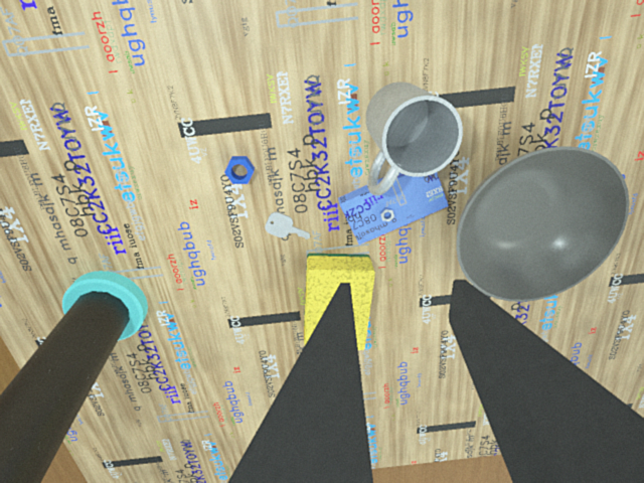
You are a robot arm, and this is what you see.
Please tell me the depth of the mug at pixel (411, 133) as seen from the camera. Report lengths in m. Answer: ~0.42m.
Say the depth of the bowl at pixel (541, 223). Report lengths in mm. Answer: ~472mm.
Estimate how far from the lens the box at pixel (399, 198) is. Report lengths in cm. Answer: ~43cm.
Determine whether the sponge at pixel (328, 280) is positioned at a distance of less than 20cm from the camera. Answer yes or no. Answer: No.
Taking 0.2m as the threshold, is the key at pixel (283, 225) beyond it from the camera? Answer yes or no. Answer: Yes.
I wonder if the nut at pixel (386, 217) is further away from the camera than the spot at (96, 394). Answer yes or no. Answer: No.
